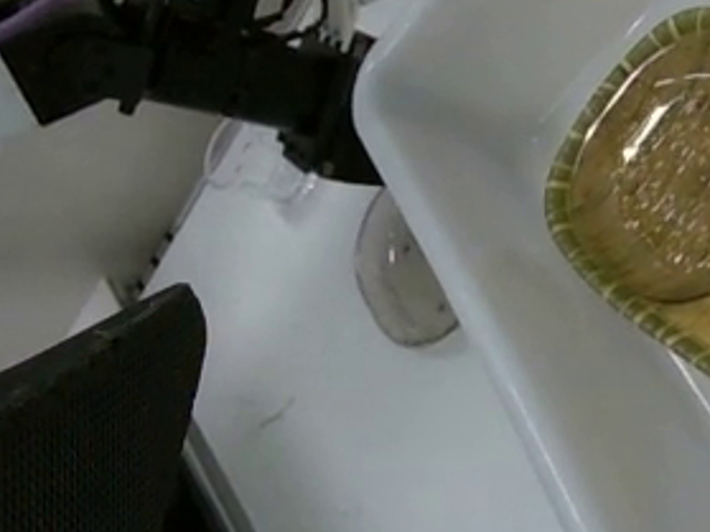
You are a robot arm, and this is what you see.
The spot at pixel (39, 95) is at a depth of 58 cm.
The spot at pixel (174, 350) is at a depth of 14 cm.
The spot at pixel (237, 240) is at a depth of 90 cm.
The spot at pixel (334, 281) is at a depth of 78 cm.
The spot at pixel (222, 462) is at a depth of 83 cm.
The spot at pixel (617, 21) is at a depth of 61 cm.
